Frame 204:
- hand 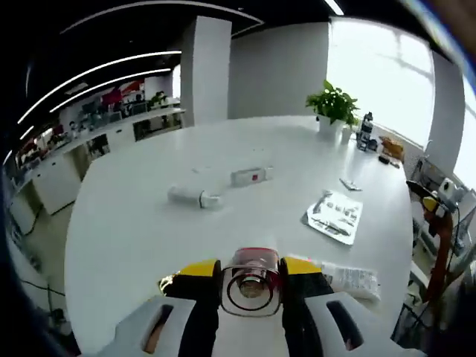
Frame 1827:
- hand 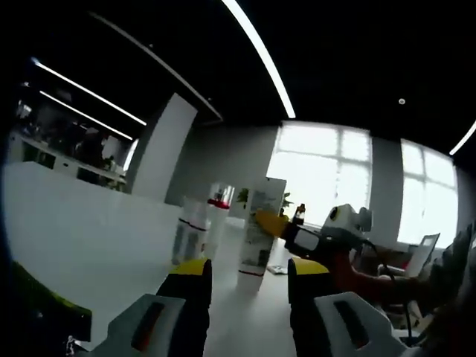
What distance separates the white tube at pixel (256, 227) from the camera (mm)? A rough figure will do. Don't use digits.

Two hundred thirty-six millimetres

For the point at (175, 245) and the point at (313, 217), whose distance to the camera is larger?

The point at (313, 217)

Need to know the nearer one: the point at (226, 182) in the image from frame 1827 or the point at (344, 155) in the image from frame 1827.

The point at (344, 155) in the image from frame 1827

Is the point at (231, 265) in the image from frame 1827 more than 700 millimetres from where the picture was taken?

No

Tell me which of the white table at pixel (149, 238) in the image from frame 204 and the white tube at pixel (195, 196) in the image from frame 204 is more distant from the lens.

The white tube

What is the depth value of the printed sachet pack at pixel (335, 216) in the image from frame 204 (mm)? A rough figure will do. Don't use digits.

Three hundred five millimetres

